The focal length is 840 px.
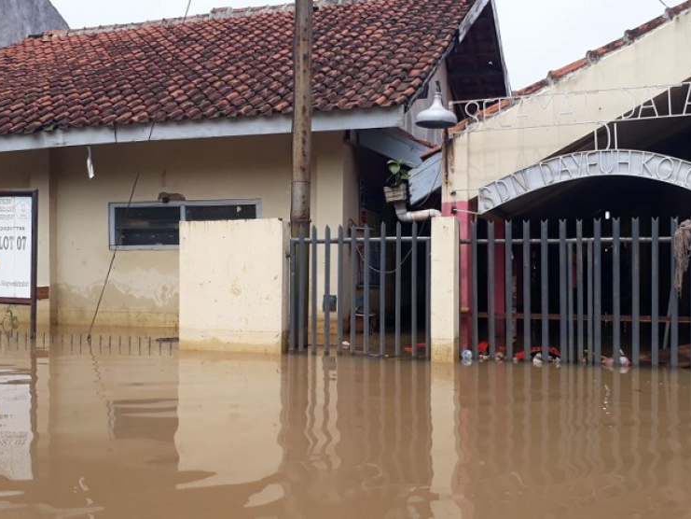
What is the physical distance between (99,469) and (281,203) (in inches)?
325

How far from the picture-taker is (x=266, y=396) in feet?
22.8

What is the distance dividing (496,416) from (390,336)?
20.0ft

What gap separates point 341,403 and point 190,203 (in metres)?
7.18

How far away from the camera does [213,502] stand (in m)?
4.06

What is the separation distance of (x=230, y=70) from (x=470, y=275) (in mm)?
6001

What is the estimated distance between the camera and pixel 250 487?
4.31m

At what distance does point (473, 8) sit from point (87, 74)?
6864mm

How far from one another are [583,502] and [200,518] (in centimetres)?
186

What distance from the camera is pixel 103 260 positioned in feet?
44.8

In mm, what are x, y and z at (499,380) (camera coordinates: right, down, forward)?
(1446, 1135, 7914)

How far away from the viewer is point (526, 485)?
4.42 m

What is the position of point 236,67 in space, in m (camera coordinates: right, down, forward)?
(-1.79, -3.14, 13.76)

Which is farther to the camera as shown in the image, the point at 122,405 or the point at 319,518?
the point at 122,405

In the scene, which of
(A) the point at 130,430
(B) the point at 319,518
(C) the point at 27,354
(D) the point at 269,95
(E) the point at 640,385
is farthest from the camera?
(D) the point at 269,95

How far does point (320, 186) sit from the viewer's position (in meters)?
12.3

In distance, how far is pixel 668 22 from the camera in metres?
9.49

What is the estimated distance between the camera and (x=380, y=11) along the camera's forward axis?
15.4 metres

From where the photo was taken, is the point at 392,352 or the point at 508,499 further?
the point at 392,352

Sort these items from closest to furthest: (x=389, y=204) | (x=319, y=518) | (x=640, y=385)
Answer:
(x=319, y=518) < (x=640, y=385) < (x=389, y=204)

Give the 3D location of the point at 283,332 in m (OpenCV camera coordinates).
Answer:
(-0.71, 0.85, 9.70)

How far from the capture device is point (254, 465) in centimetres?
473

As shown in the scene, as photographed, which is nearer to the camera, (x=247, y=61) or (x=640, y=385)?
(x=640, y=385)
